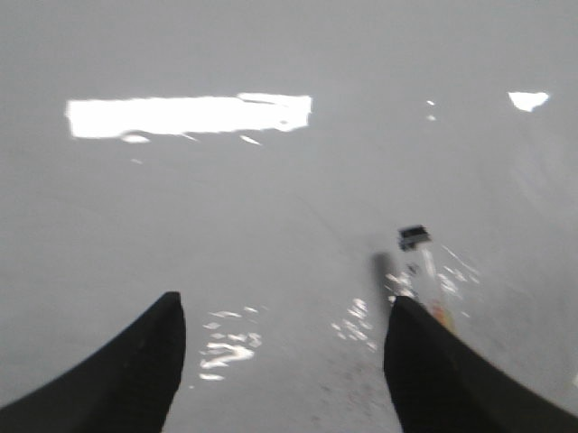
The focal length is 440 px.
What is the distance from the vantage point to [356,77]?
27.8 centimetres

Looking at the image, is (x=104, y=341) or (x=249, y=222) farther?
(x=249, y=222)

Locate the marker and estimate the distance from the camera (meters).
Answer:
(424, 262), 0.263 meters

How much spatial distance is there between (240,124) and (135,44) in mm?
62

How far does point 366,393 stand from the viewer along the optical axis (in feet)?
0.731

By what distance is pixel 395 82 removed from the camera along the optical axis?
293 mm

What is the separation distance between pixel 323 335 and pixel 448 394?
5.78 inches

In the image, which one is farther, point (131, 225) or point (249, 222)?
point (249, 222)

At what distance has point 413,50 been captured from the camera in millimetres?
310

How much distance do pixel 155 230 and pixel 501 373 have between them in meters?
0.154

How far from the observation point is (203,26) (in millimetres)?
236

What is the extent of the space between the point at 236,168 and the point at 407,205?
0.110m

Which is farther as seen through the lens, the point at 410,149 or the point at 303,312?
the point at 410,149

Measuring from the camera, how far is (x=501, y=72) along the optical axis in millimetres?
353

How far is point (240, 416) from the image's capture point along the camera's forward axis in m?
0.193

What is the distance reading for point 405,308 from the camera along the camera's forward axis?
103 millimetres

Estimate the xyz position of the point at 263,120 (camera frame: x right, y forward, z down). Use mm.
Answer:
(-14, 238, -42)

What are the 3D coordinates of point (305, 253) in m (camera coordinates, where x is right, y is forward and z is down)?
(0.008, 0.228, 0.028)
